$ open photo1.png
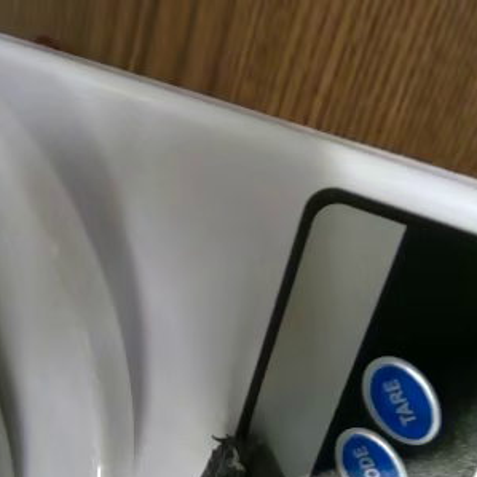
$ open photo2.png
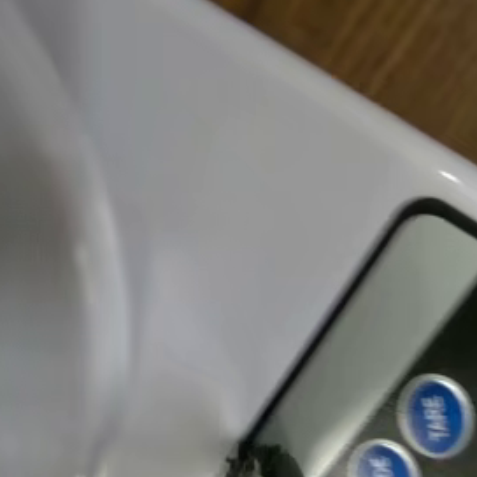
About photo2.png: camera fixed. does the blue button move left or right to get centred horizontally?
left

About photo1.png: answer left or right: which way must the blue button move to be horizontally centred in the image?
left

